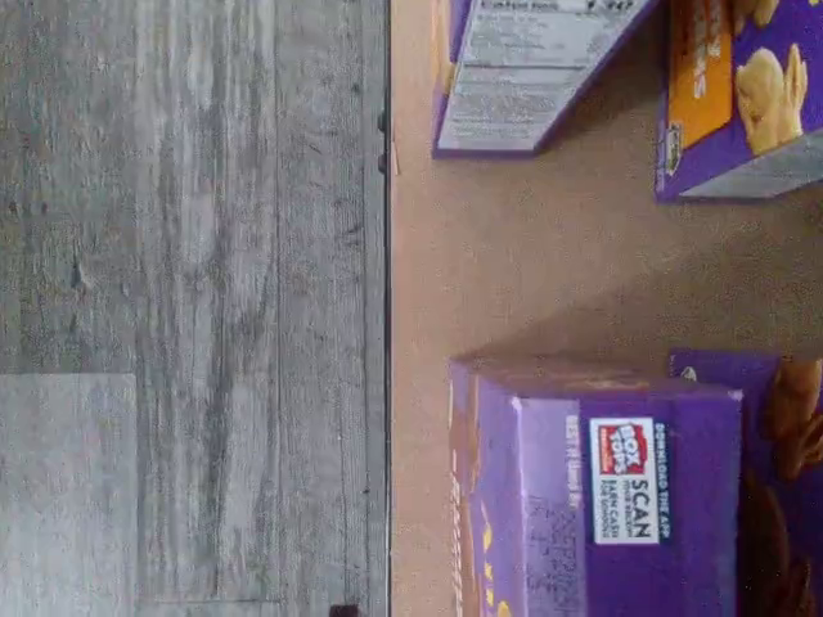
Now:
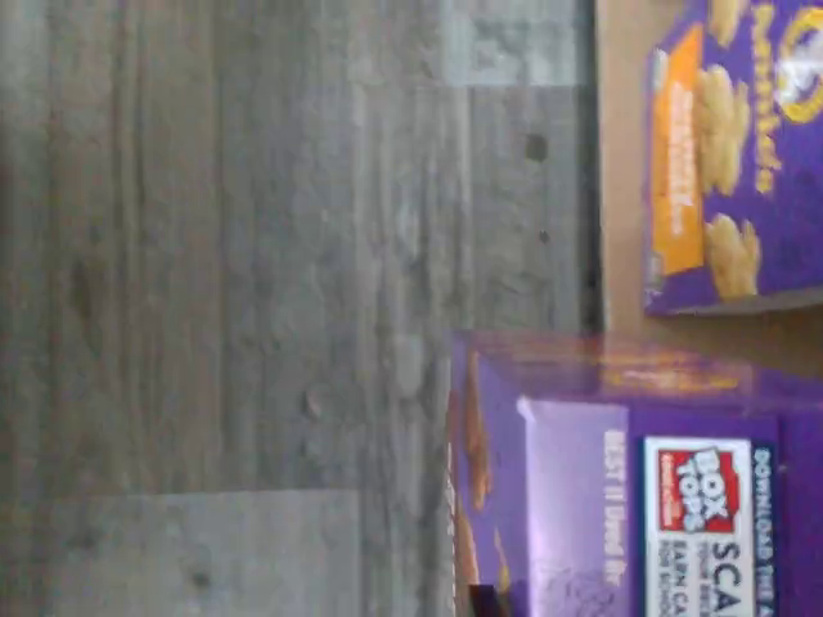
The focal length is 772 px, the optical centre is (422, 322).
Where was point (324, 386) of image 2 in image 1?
[98, 254]
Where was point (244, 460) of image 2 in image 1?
[5, 337]
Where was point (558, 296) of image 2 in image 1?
[370, 157]
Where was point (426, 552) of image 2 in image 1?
[214, 442]
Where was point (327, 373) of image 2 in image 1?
[101, 240]
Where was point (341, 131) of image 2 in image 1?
out of view
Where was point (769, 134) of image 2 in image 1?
out of view
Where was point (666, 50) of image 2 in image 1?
out of view
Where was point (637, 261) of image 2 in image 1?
[425, 96]
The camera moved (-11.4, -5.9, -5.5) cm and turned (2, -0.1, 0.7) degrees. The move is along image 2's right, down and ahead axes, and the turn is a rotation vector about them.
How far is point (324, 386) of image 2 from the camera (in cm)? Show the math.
Match in image 1: (98, 254)
Lens distortion: small
With the camera's turn undone = (98, 254) rotated by (-2, 0.1, -0.7) degrees = (100, 285)
Shift in x = 100 - 324 = -224 px
Pixels from centre = 100 - 422 = -322 px
Depth = (focal length × move right - pixels from centre × move ahead) / shift = (772 × (-11.4) - (-322) × (-5.5)) / (-224) = (-8800.8 - 1771) / (-224) = -10571.8 / (-224) = 47.2 cm
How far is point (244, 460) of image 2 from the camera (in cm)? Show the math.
Match in image 1: (5, 337)
Lens distortion: small
With the camera's turn undone = (5, 337) rotated by (-2, 0.1, -0.7) degrees = (7, 369)
Shift in x = 7 - 244 = -237 px
Pixels from centre = 7 - 422 = -415 px
Depth = (focal length × move right - pixels from centre × move ahead) / shift = (772 × (-11.4) - (-415) × (-5.5)) / (-237) = (-8800.8 - 2282.5) / (-237) = -11083.3 / (-237) = 46.8 cm
